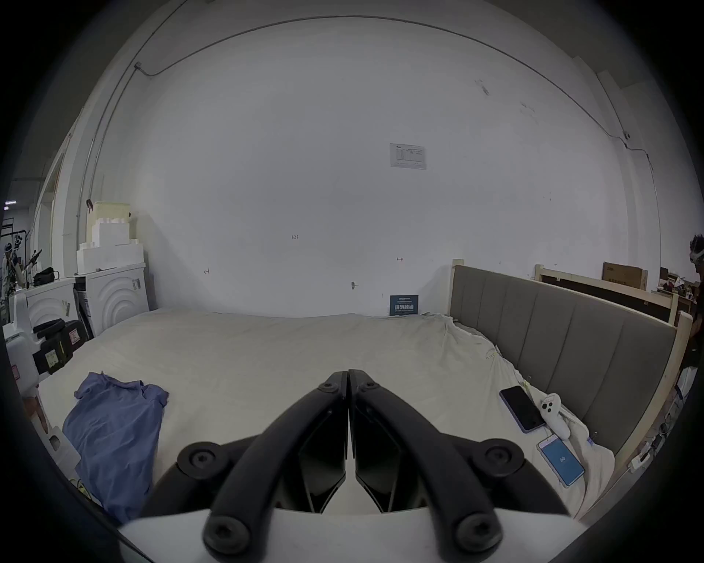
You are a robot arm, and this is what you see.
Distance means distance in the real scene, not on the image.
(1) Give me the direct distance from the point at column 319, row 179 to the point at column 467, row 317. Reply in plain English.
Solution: The point at column 467, row 317 lies at a distance from the point at column 319, row 179 of about 109.4 centimeters.
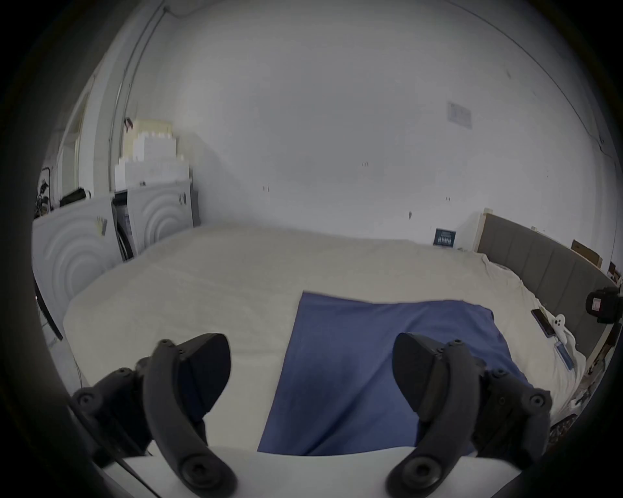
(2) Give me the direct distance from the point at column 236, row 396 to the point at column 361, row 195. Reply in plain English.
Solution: The point at column 361, row 195 lies at a distance from the point at column 236, row 396 of about 114.4 centimeters.
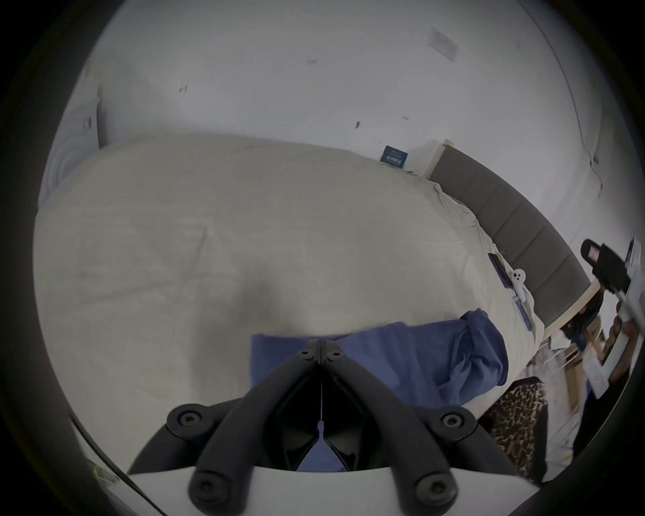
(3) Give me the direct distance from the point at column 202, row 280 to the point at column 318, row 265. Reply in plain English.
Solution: The point at column 318, row 265 lies at a distance from the point at column 202, row 280 of about 17.9 centimeters.
